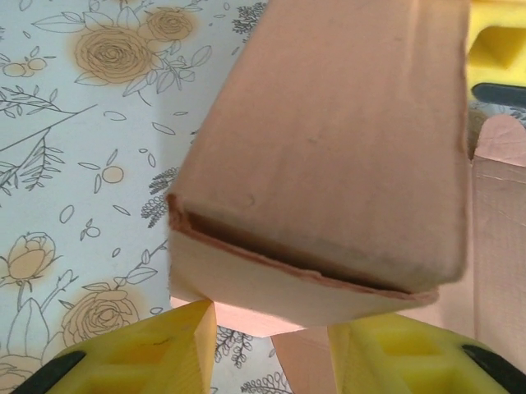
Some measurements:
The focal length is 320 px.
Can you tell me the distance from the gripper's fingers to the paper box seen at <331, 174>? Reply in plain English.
The separation between the fingertips and the paper box seen at <331, 174> measures 6.1 cm.
